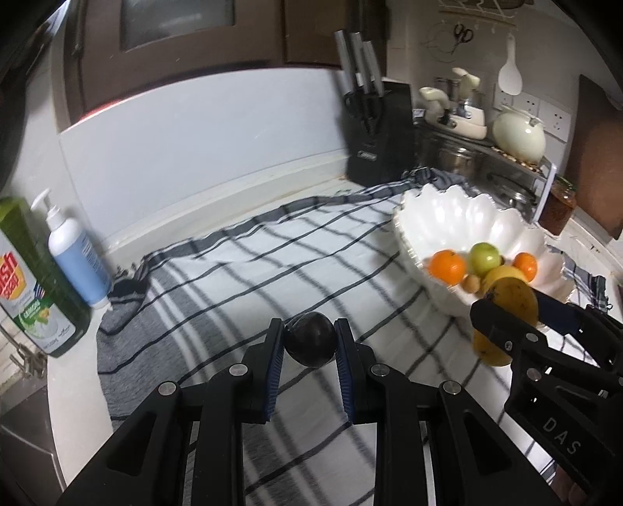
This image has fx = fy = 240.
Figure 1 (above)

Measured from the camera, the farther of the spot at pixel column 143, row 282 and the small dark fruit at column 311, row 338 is the spot at pixel column 143, row 282.
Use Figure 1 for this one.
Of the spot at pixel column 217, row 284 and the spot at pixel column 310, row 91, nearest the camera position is the spot at pixel column 217, row 284.
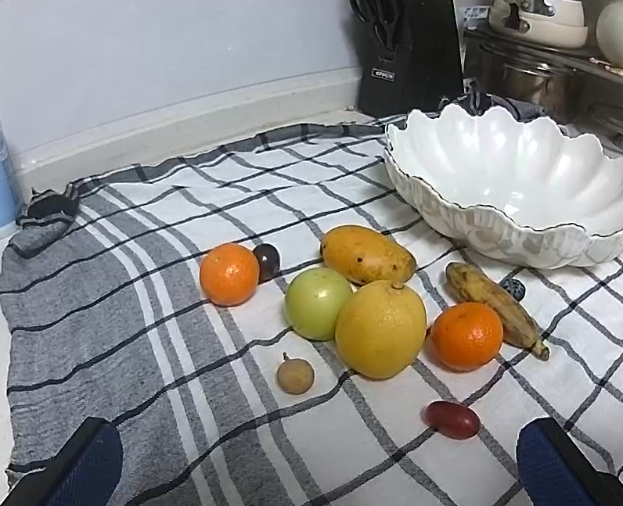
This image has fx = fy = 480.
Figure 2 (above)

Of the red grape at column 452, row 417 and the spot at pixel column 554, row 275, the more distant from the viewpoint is the spot at pixel column 554, row 275.
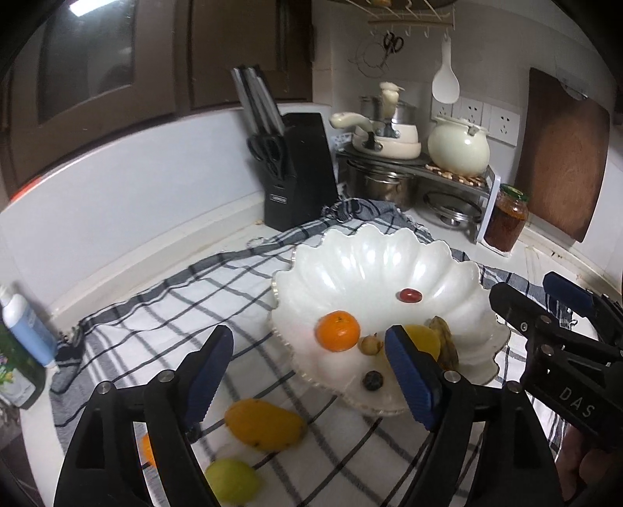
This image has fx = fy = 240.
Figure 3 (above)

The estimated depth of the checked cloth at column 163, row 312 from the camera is 31.3cm.
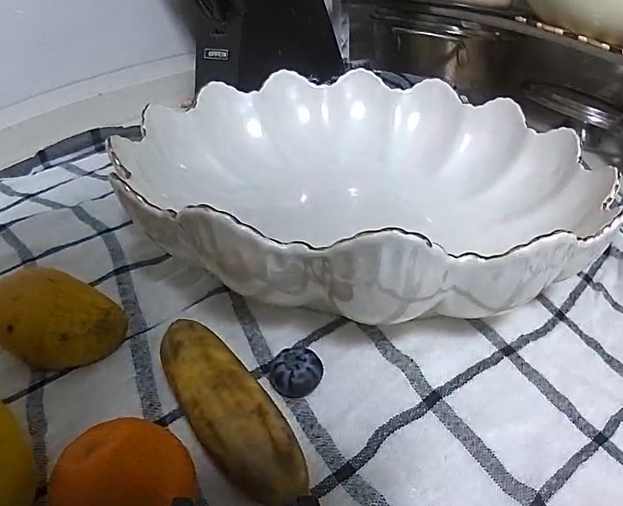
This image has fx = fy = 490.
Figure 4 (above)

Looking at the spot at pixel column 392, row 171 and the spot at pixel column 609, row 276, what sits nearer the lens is the spot at pixel column 609, row 276.
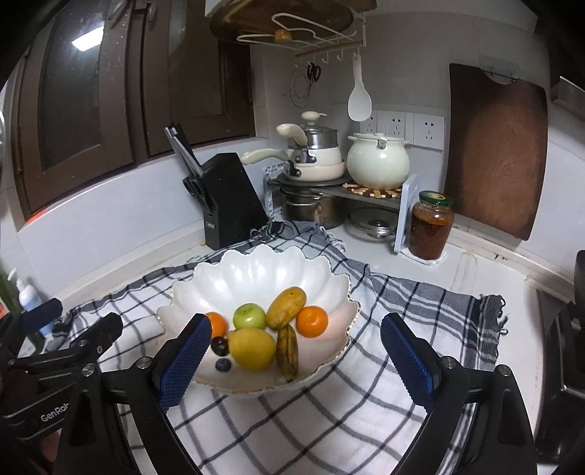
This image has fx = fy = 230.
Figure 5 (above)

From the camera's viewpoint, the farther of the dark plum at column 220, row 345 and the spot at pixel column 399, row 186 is the spot at pixel column 399, row 186.
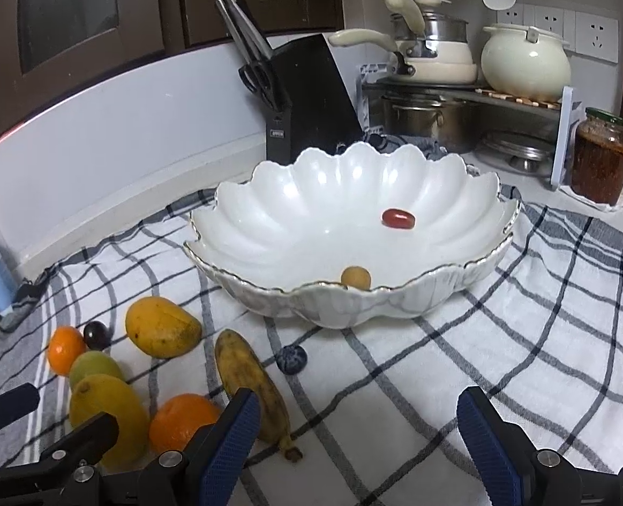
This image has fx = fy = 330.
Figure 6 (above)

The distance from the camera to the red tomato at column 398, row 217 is 32.9cm.
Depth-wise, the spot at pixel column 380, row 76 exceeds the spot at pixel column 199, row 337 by 36.6cm.
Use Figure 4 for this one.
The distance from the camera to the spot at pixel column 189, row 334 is 18.7cm.
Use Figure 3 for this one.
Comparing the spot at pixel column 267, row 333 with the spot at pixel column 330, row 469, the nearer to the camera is the spot at pixel column 330, row 469.
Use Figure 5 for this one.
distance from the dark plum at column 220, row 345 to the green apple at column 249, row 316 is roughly 5.9cm
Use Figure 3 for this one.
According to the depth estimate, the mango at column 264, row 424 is 17.4cm from the camera.
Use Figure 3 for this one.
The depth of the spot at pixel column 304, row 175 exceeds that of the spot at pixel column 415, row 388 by 34.9cm.
